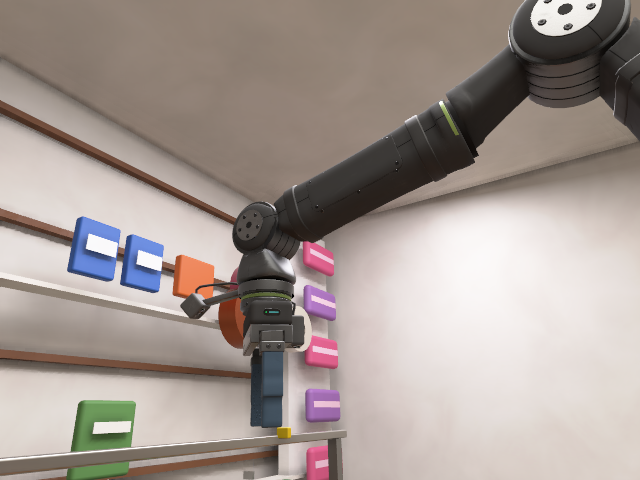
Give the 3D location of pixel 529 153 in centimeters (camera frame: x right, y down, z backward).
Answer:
(106.0, -43.7, -225.0)

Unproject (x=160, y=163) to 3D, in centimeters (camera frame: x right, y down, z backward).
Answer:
(-75.0, -36.0, -209.1)

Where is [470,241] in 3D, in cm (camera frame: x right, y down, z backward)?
(83.6, 0.8, -247.1)

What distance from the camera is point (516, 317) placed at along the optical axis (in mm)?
2230

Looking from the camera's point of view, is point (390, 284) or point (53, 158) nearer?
point (53, 158)

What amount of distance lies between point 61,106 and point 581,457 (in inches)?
101.96

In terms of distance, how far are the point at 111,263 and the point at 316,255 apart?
4.234 ft

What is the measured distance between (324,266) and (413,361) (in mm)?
723

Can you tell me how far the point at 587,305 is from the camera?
208.4cm

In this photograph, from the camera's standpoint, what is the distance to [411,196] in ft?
8.708

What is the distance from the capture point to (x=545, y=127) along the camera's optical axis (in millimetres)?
2047

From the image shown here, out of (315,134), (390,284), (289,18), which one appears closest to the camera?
(289,18)

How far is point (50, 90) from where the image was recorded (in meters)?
1.695

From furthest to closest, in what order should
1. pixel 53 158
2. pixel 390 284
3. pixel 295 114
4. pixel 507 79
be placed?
1. pixel 390 284
2. pixel 295 114
3. pixel 53 158
4. pixel 507 79

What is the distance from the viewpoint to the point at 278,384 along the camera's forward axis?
1.493 ft

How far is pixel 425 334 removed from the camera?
244.7 cm

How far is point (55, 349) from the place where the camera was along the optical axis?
59.16 inches

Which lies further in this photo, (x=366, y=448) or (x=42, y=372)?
(x=366, y=448)

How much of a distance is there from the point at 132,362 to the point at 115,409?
14.75 inches

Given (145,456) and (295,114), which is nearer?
(145,456)

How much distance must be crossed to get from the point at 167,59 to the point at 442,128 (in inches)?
55.85

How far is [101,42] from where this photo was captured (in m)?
1.513

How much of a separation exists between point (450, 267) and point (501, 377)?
62.4 cm
